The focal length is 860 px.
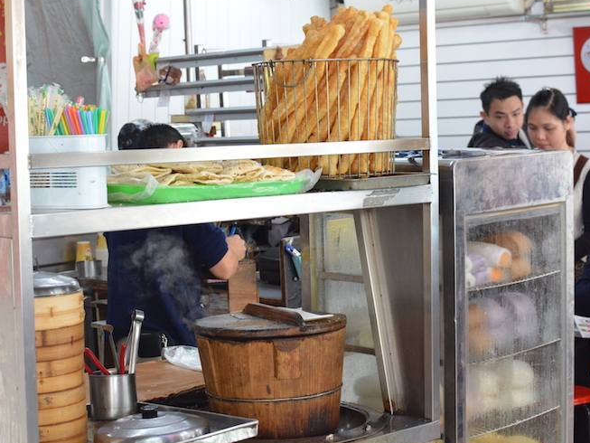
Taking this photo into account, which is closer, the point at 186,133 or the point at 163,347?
the point at 163,347

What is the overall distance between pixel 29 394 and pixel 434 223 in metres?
1.07

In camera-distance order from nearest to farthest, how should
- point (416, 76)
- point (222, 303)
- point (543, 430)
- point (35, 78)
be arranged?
point (543, 430)
point (222, 303)
point (35, 78)
point (416, 76)

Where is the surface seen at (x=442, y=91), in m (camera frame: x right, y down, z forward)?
(1.31, -1.15, 7.75)

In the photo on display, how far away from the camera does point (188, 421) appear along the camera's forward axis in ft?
5.43

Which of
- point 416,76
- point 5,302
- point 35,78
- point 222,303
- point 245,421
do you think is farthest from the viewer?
point 416,76

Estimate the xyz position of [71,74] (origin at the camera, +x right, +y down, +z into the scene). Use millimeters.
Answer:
(-1542, -1016, 5880)

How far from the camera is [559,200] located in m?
2.48

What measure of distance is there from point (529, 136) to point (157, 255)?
7.99 ft

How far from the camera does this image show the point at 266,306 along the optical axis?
2.03m

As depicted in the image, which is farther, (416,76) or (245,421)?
(416,76)

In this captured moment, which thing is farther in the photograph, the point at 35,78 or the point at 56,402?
the point at 35,78

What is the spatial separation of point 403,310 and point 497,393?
1.29ft

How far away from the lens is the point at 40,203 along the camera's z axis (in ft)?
5.00

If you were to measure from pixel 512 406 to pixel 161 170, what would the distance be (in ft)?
4.03

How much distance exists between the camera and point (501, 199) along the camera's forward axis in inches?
88.8

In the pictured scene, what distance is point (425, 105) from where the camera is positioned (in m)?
2.08

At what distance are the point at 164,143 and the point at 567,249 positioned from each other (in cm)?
161

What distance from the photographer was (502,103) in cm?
485

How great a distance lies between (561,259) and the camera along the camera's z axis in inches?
98.9

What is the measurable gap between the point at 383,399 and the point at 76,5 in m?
4.48

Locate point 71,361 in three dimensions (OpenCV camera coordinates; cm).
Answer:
(-42, 26, 160)

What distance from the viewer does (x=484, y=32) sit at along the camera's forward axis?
751 centimetres
